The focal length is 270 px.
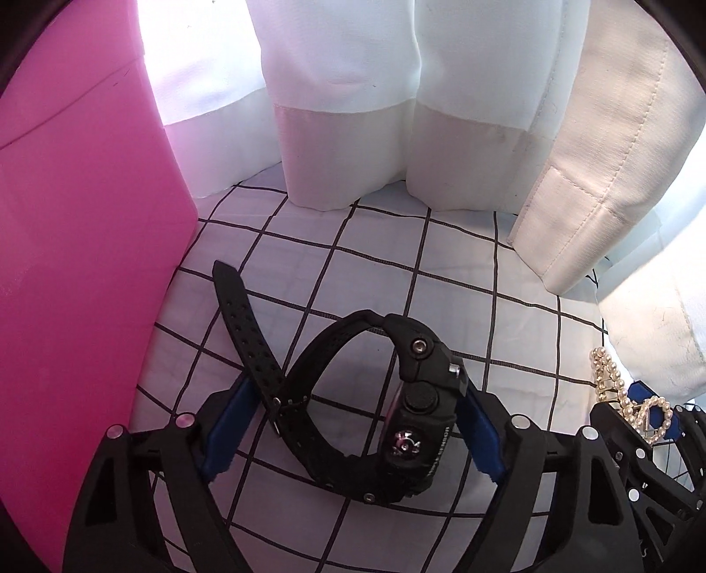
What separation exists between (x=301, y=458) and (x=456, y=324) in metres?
0.096

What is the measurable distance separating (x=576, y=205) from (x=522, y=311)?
67 mm

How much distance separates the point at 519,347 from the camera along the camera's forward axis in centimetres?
12.3

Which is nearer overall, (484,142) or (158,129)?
(158,129)

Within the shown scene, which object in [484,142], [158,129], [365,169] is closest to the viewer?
[158,129]

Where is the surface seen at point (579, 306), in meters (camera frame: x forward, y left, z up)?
(0.133, -0.148, -0.009)

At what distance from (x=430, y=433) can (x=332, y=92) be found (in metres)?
0.138

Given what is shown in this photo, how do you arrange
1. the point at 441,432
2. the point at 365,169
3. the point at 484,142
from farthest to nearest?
the point at 365,169
the point at 484,142
the point at 441,432

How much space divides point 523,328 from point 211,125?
227mm

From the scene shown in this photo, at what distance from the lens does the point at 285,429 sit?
0.092 metres

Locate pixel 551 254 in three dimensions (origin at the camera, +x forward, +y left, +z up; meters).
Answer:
(0.124, -0.114, 0.022)

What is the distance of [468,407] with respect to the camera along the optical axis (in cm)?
8.6

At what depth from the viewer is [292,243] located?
6.03 inches

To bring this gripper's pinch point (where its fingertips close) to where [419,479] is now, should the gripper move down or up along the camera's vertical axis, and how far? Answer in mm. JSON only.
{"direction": "down", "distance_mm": 18}

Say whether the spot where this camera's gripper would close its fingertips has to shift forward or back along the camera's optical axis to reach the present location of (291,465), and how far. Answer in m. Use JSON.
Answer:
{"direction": "back", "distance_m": 0.030}

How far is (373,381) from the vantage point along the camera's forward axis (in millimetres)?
119

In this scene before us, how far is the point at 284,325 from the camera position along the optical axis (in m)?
0.131

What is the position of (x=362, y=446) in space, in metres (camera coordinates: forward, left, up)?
(0.105, -0.004, -0.068)

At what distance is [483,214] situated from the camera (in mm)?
164

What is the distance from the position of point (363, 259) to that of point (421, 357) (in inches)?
3.33

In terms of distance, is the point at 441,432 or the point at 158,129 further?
the point at 158,129

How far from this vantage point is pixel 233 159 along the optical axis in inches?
6.52

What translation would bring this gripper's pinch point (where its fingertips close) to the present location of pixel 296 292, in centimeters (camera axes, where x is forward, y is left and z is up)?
(0.8, 2.9, 3.5)

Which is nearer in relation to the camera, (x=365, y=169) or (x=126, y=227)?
(x=126, y=227)

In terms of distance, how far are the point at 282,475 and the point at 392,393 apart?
63 millimetres

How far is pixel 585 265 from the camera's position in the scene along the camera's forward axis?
110 millimetres

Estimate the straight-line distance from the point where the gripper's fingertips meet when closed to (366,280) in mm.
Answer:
43
